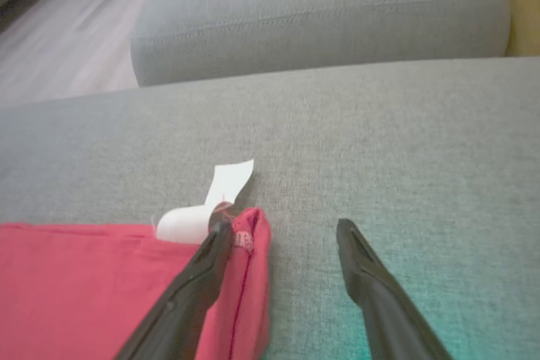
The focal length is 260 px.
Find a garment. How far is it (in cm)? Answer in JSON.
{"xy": [55, 287], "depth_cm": 11.9}
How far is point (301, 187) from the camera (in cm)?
13.4
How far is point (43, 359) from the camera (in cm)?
10.0
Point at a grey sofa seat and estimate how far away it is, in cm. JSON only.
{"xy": [202, 37], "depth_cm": 35.1}
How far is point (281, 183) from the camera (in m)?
0.14
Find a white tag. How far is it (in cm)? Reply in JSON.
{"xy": [231, 172], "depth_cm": 14.4}
